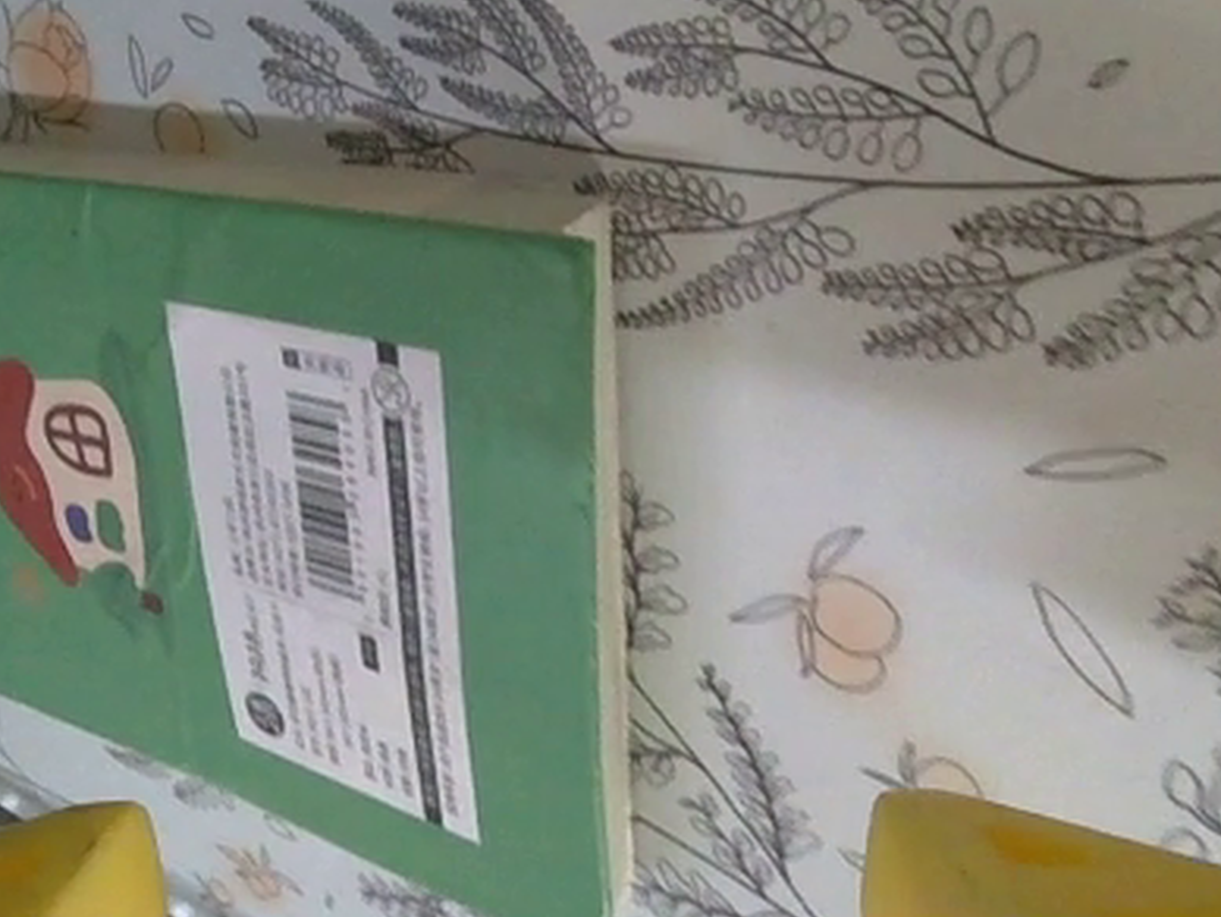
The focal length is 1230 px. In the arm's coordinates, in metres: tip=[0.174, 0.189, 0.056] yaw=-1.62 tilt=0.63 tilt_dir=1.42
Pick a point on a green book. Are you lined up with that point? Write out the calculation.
Green book: at (227, 450)
Going straight down, the gripper lands at: (772, 583)
Error right in the image ≈ -0.064 m
Error up in the image ≈ 0.005 m
Image right, in the arm's axes = (cos(yaw), sin(yaw)) = (cos(-1.62), sin(-1.62)) = (-0.049, -0.999)
Image up, in the arm's axes = (-sin(yaw), cos(yaw)) = (0.999, -0.049)
Move = error right · image right + error up · image up = -0.064 · (-0.049, -0.999) + 0.005 · (0.999, -0.049) = (0.008, 0.064) m
Goal = tip + move = (0.174, 0.189) + (0.008, 0.064) = (0.182, 0.253) m
Distance to move = √(0.008² + 0.064²) = 0.064 m
Lined up (within 0.02 m)? 0.064 ≥ 0.02, so no
